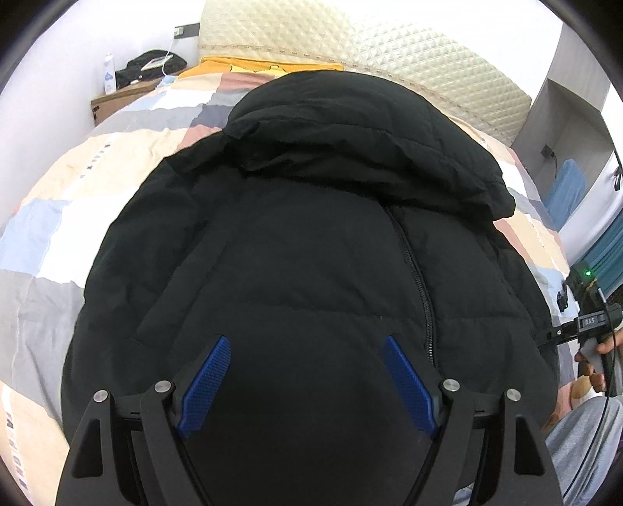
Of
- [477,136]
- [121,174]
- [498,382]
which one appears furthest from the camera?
[477,136]

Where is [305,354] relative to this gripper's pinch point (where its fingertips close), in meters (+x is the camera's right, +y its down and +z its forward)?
(-0.002, 0.018, 0.014)

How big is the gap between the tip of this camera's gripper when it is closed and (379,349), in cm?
6.1

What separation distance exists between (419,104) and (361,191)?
160 mm

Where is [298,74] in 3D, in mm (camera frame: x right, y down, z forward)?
(-14, -275, 250)

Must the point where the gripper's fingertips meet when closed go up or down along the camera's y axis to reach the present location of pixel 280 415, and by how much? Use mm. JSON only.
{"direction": "down", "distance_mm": 48}

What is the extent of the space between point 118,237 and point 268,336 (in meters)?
0.147

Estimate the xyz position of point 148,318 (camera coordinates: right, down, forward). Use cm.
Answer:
(-10.4, 3.1, 12.9)

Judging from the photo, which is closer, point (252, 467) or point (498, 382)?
point (252, 467)

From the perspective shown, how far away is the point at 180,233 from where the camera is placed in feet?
0.611

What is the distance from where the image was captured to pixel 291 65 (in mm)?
679

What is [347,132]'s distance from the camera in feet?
0.755

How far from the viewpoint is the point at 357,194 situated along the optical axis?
0.901 ft

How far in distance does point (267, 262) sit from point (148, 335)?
10.5 cm

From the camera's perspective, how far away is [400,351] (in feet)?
0.309

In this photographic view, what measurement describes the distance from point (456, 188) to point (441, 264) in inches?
5.12

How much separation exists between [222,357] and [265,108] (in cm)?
26.3

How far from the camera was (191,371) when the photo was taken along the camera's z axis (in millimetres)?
79

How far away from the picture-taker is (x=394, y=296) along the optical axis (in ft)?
0.616

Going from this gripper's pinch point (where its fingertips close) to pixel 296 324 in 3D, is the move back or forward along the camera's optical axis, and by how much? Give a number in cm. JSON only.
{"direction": "forward", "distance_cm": 2.6}

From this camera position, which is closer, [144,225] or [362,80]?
[144,225]

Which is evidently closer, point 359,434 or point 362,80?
point 359,434

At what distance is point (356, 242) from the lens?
0.713 ft

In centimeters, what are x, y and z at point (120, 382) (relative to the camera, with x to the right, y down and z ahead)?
(-11.3, 6.7, 9.8)

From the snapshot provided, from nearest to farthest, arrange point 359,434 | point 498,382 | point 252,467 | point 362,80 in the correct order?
point 252,467 < point 359,434 < point 498,382 < point 362,80

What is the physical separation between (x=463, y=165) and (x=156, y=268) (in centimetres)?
36.7

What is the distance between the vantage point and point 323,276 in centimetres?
18.7
